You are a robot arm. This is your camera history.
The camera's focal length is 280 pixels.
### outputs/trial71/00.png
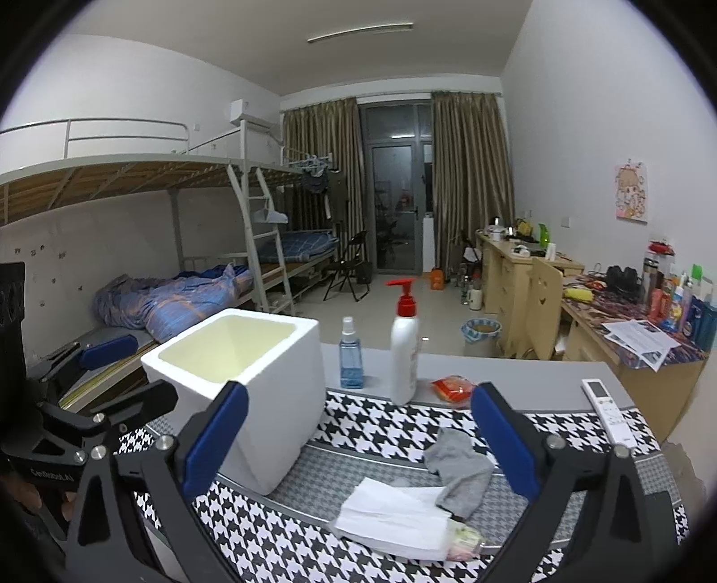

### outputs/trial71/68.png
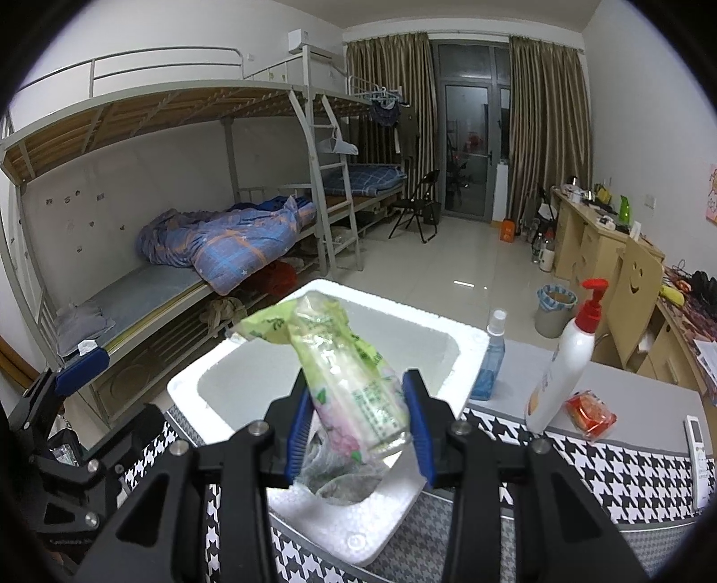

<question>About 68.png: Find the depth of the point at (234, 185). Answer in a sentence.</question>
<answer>Judging by eye, the point at (234, 185) is 2.23 m from the camera.</answer>
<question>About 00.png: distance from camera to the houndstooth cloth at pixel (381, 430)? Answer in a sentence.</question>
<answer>The camera is separated from the houndstooth cloth at pixel (381, 430) by 0.37 m.</answer>
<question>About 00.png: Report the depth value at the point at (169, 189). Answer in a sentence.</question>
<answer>Relative to the camera, the point at (169, 189) sits at a depth of 2.04 m.</answer>
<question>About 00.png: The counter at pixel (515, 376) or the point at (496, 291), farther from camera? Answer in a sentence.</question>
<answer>Checking the counter at pixel (515, 376) against the point at (496, 291), the farther from the camera turns out to be the point at (496, 291).</answer>
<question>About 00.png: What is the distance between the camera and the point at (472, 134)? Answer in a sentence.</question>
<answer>The distance from the camera to the point at (472, 134) is 2.99 m.</answer>
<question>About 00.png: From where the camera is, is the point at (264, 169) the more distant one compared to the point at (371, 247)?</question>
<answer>no</answer>
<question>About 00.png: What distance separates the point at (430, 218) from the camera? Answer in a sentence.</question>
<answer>Seen from the camera, the point at (430, 218) lies at a depth of 3.68 m.</answer>
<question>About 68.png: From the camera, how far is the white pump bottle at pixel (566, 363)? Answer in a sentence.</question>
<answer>Measured from the camera, the white pump bottle at pixel (566, 363) is 0.21 m away.</answer>
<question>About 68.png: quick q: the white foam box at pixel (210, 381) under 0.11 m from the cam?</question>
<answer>no</answer>
